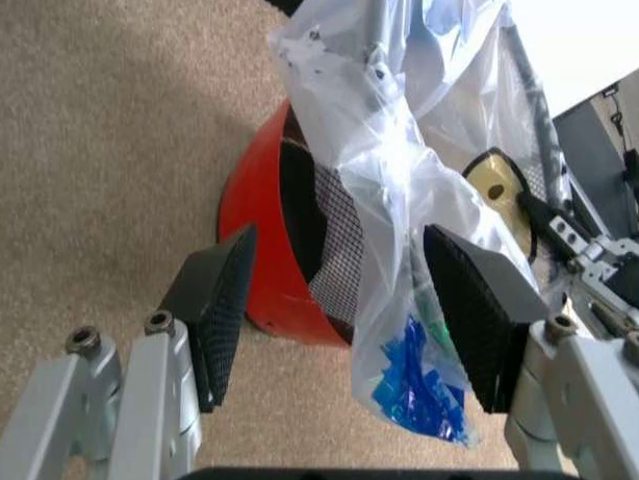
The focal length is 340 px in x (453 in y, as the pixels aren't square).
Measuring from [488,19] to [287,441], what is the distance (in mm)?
365

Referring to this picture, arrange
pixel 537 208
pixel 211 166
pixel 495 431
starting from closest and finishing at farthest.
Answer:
pixel 537 208 < pixel 211 166 < pixel 495 431

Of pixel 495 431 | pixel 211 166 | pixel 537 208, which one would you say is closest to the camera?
pixel 537 208

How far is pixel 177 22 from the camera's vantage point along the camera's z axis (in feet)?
1.347

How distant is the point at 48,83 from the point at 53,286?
0.480 ft

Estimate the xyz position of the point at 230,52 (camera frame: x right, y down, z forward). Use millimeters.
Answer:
(-119, -187, 450)

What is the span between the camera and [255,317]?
1.171 ft

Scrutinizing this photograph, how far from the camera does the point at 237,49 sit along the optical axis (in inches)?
18.04

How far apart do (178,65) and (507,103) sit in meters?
0.352

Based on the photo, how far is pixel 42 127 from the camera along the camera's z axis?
306 millimetres

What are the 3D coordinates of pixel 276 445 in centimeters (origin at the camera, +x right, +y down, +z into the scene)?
(-4.8, 17.3, 37.5)

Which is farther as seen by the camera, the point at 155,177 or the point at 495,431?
the point at 495,431

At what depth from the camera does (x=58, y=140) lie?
31.2 centimetres

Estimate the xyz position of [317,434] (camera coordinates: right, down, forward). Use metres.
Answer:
(-0.002, 0.178, 0.408)

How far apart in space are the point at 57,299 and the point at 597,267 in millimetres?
434

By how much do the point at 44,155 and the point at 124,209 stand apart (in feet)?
0.238

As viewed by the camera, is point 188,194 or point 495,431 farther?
point 495,431

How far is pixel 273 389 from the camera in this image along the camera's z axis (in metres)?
0.388

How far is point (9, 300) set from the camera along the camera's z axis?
0.269 meters

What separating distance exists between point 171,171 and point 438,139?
278 mm

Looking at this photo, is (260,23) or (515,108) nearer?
(515,108)

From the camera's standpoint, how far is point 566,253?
0.266 meters

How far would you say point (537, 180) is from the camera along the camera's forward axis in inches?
11.48
